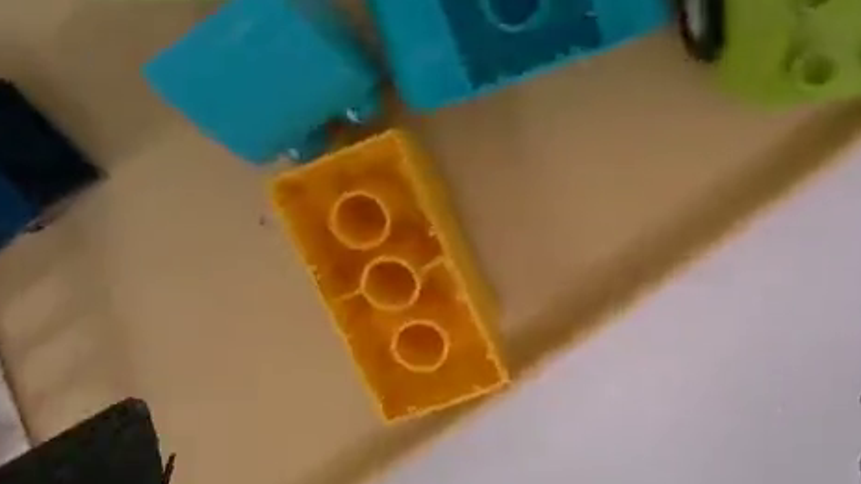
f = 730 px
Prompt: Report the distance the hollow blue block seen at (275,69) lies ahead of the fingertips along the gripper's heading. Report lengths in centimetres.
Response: 6.7cm

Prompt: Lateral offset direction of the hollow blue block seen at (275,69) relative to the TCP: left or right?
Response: left

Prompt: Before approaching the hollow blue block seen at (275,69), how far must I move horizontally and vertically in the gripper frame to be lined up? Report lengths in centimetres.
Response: 4.7cm to the left and 2.8cm up

